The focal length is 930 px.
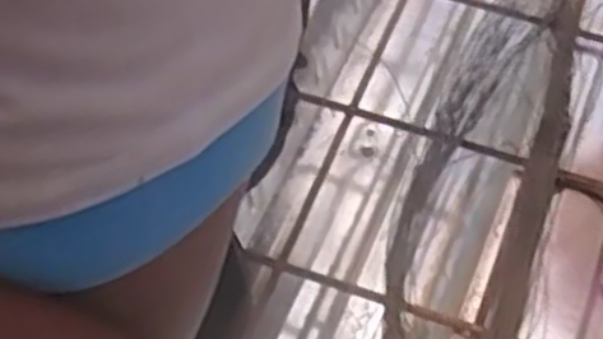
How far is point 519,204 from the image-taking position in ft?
2.311

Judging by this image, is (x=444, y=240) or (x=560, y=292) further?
(x=444, y=240)

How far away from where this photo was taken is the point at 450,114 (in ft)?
2.498

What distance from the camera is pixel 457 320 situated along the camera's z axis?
65.7cm

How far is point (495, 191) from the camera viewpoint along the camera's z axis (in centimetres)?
75.1

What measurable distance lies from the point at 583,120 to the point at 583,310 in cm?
18.1

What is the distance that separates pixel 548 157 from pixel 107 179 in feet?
1.848

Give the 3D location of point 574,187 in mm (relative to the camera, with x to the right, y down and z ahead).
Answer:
(215, 14, 713)

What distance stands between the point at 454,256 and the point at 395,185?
83mm

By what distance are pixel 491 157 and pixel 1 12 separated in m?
0.644

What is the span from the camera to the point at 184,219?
0.694 ft

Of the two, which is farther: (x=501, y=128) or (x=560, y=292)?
(x=501, y=128)

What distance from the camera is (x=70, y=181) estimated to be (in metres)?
0.181

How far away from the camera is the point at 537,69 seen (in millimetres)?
775

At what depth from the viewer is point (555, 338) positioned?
63.3 centimetres

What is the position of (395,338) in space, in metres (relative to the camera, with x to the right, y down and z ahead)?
(0.065, 0.117, 0.633)

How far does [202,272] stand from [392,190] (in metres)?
0.561

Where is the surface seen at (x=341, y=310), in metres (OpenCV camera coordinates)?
(0.031, 0.110, 0.721)

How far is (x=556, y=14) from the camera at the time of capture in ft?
2.563

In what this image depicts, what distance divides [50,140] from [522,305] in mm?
527
